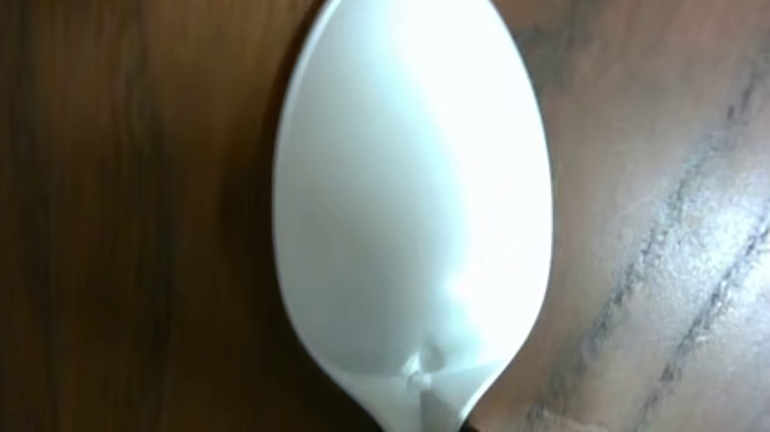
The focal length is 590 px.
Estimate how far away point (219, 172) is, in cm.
8.0
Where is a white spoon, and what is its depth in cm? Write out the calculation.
Location: (411, 203)
Endpoints: (278, 269), (548, 269)
Size in pixels = 548 - 278 = 270 px
Actual size ~ 3.7 cm
Distance from the camera = focal length * actual size / size in pixels = 590 * 3.7 / 270 = 8.1 cm
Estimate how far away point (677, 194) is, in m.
0.079
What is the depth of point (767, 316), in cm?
8.6
